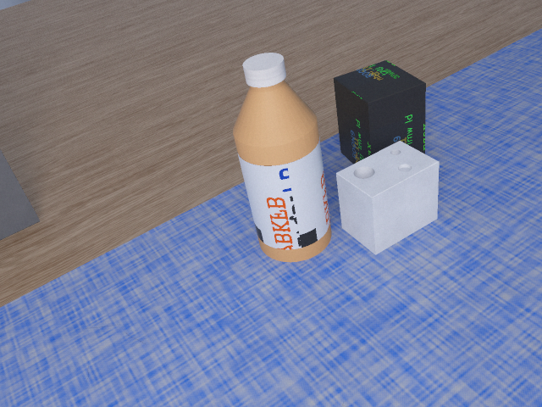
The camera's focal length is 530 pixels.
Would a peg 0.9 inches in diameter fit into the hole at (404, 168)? No
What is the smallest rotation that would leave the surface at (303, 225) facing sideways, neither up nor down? 0°
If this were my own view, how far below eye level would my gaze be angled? 37°
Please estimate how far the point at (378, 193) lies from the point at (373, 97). 4.3 inches
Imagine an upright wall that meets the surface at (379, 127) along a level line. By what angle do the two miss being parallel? 0°
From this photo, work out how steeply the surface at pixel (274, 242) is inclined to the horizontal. 90°
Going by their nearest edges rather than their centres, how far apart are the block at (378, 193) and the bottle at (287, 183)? 0.4 inches
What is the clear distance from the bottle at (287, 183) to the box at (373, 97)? 2.8 inches
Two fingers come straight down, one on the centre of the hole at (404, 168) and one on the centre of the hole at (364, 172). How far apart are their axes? 1.3 inches
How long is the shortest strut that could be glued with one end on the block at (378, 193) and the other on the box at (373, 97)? 1.3 inches
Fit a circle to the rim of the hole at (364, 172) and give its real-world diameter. 0.7 inches
